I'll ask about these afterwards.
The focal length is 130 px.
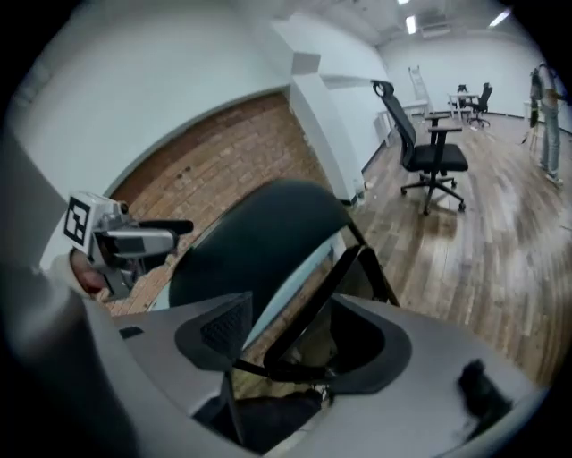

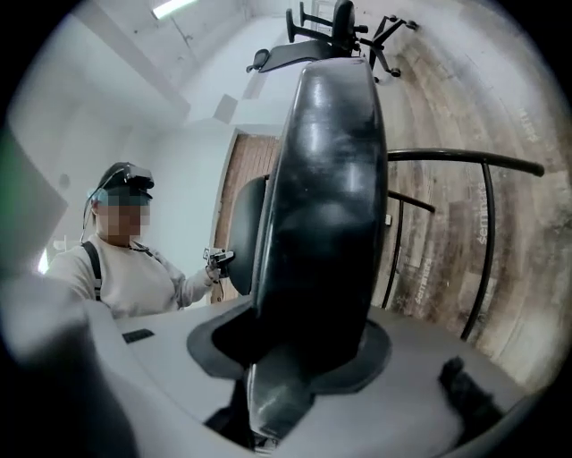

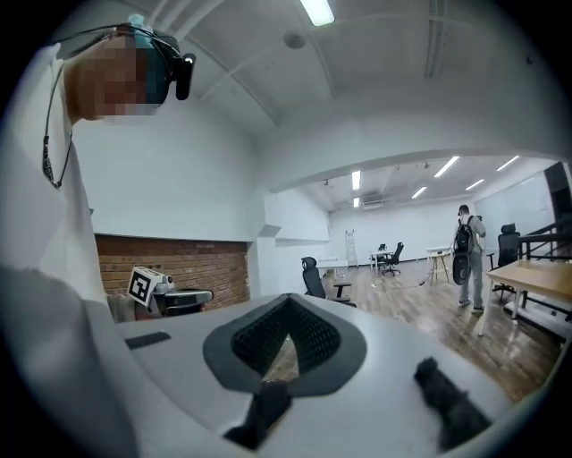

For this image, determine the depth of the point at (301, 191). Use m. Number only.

3.791

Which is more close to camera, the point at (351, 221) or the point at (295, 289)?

point at (295, 289)

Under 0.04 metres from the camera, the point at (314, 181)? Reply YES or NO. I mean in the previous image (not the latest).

NO

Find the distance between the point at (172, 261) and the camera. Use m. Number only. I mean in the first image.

0.763

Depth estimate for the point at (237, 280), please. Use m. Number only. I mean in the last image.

1.584

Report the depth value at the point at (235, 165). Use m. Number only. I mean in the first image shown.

0.913

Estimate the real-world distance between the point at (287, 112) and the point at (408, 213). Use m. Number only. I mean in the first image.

1.509

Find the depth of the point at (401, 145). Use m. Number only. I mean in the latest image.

1.123

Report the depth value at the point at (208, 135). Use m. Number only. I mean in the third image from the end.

0.755

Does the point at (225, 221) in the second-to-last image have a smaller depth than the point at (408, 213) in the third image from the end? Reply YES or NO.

NO

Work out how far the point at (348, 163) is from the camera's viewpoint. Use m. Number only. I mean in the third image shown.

1.400

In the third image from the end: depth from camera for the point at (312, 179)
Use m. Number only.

1.377

